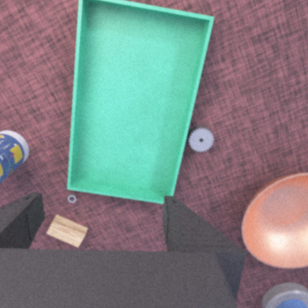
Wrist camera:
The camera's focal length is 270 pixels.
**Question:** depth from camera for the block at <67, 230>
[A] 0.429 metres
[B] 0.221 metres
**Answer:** A

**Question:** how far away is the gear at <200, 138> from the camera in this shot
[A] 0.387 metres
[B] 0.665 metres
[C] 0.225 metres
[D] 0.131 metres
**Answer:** A

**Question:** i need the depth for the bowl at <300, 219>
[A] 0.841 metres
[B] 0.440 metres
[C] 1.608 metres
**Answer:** B

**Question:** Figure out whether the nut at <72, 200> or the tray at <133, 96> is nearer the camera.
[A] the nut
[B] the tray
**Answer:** B

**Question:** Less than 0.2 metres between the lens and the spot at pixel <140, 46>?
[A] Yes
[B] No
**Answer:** B

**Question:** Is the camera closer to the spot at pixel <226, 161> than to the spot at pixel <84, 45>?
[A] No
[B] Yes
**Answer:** A

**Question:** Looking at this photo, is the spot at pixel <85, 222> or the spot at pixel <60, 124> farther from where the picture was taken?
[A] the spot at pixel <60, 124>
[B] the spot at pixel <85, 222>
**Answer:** B

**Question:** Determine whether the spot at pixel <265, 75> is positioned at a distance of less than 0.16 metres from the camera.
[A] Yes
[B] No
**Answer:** B

